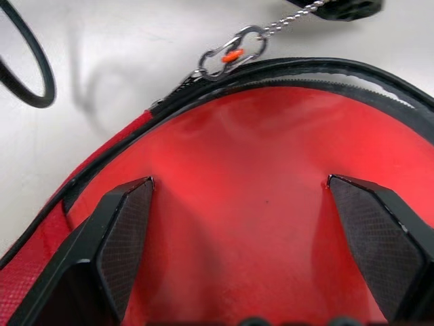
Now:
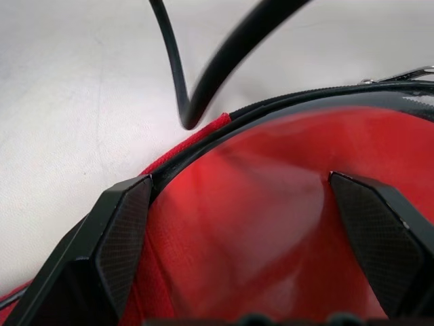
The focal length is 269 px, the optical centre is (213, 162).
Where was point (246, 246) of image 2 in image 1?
[164, 251]
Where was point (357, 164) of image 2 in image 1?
[271, 160]
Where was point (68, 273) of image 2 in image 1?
on the gripper
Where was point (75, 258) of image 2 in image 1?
on the gripper
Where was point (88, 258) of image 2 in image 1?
on the gripper
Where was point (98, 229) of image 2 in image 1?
on the gripper
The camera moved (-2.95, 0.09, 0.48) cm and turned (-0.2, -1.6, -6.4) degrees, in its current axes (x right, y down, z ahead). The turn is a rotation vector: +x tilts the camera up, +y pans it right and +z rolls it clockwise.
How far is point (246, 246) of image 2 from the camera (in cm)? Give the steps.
Same point in image 1: (164, 251)
Lens distortion: small
Without the rotation = (164, 251) rotated by (0.2, 1.6, 6.4) degrees = (162, 244)
Disparity in x = 162 − 246 = -84 px
Pixels from centre = 162 − 213 = -51 px
Depth = (focal length × move right − pixels from centre × move ahead) / disparity = (269 × (-2.95) − (-51) × 0.48) / (-84) = (-793.55 − (-24.48)) / (-84) = -769.07 / (-84) = 9.2 cm
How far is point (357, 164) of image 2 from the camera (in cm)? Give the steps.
Same point in image 1: (271, 160)
Lens distortion: small
Without the rotation = (271, 160) rotated by (0.2, 1.6, 6.4) degrees = (279, 166)
Disparity in x = 279 − 357 = -78 px
Pixels from centre = 279 − 213 = 66 px
Depth = (focal length × move right − pixels from centre × move ahead) / disparity = (269 × (-2.95) − 66 × 0.48) / (-78) = (-793.55 − 31.68) / (-78) = -825.23 / (-78) = 10.6 cm
